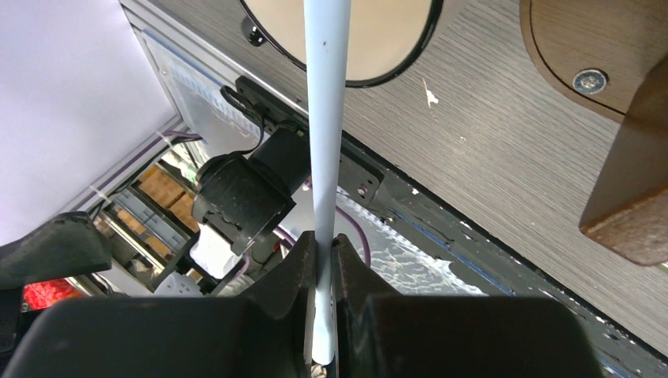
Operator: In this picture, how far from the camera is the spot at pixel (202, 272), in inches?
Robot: 20.9 in
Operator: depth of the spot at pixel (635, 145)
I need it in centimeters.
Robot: 10.0 cm
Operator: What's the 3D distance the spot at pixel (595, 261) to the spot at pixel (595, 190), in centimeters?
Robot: 19.6 cm
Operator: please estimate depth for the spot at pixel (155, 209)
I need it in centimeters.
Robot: 346.8 cm
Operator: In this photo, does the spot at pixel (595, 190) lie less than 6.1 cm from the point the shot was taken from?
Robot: No
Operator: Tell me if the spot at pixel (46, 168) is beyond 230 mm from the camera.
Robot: Yes
